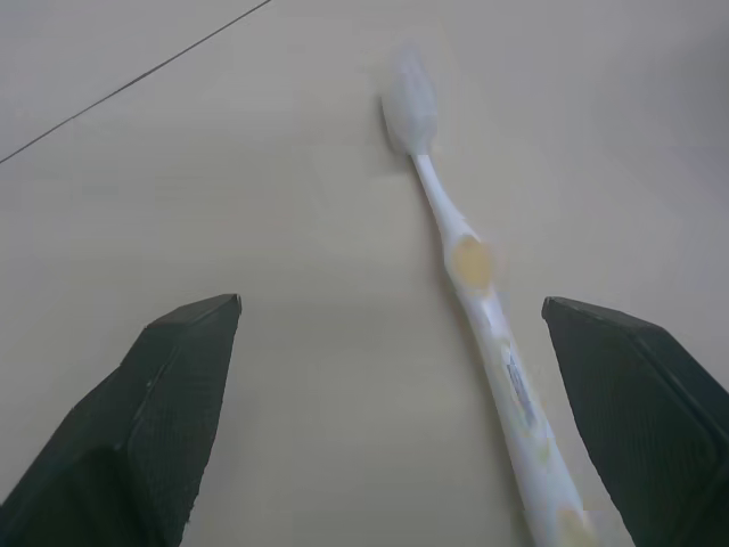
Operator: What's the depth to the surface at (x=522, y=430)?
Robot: around 0.138m
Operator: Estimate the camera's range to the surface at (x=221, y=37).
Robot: around 0.217m
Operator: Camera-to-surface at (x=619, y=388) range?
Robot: around 0.072m
